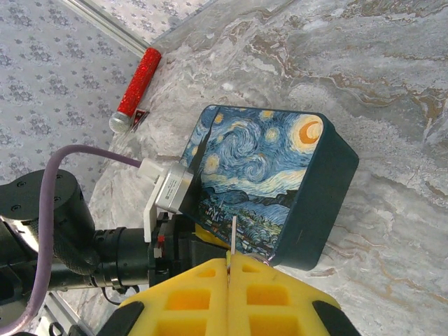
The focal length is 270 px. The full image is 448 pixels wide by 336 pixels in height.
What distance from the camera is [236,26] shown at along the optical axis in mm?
501

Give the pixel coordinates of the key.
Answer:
(232, 237)

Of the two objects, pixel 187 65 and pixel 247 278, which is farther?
pixel 187 65

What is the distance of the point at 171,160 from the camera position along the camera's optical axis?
495 millimetres

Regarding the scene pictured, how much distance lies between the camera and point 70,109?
721 mm

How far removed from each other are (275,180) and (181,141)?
305mm

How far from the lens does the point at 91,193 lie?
29.62 inches

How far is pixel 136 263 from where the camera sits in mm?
236

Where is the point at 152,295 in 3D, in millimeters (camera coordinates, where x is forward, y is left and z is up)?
(67, 18, -32)

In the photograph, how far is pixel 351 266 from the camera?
232 mm

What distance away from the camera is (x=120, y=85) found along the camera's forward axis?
32.08 inches

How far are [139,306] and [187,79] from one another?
547 millimetres

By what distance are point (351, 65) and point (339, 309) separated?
0.30m

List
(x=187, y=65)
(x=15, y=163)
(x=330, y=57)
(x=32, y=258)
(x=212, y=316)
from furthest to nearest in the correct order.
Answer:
1. (x=15, y=163)
2. (x=187, y=65)
3. (x=330, y=57)
4. (x=32, y=258)
5. (x=212, y=316)

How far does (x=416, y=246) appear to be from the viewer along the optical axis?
205 mm

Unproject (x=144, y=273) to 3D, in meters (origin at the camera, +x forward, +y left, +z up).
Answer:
(0.234, 0.070, -0.091)

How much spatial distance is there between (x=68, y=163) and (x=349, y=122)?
2.279 feet

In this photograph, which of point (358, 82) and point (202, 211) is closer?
point (202, 211)
